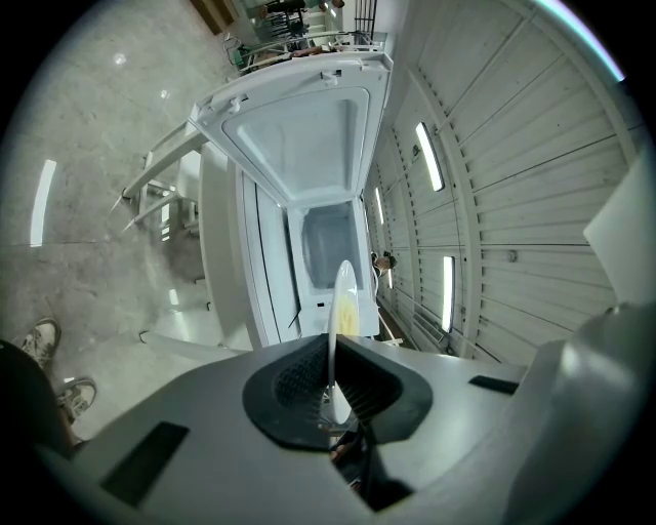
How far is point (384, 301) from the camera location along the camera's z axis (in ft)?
14.801

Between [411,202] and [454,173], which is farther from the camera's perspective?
[411,202]

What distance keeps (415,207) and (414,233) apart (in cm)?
60.4

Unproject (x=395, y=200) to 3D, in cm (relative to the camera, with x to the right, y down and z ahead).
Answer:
(177.7, -158.2, 377.0)

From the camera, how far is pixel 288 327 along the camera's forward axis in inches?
16.31

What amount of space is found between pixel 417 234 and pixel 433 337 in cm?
227.9

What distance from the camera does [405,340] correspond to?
3.410 metres

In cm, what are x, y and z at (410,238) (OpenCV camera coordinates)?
(195.7, -51.1, 340.4)

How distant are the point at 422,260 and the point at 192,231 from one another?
12.515 ft

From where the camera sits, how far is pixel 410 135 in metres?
2.411

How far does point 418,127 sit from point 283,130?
2904mm

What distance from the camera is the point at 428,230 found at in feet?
9.098

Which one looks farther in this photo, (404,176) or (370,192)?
(370,192)

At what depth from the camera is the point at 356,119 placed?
185mm

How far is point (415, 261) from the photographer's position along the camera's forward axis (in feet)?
11.156

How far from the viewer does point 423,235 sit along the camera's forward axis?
9.822 feet

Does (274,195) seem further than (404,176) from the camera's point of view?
No
